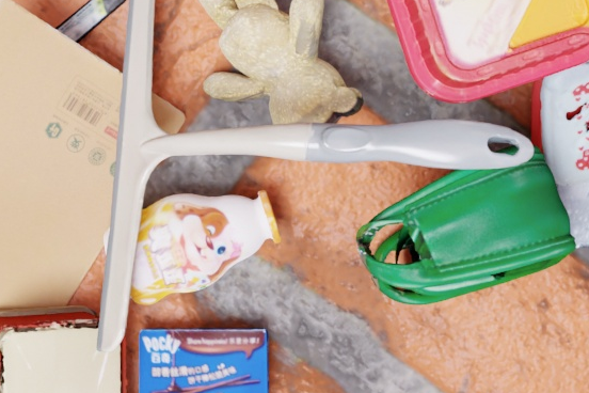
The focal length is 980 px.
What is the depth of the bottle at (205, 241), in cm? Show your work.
Edges: (134, 261), (275, 220)
Real span ≈ 9.4 cm
Span in pixels = √((275 − 134)² + (261 − 220)²) = 147 px
Depth = focal length × real span / span in pixels = 980 × 9.4 / 147 = 62.7 cm
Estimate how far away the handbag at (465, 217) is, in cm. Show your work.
Edges: (364, 264), (561, 199)
Real span ≈ 12.4 cm
Span in pixels = √((561 − 364)² + (264 − 199)²) = 207 px
Depth = focal length × real span / span in pixels = 980 × 12.4 / 207 = 58.7 cm
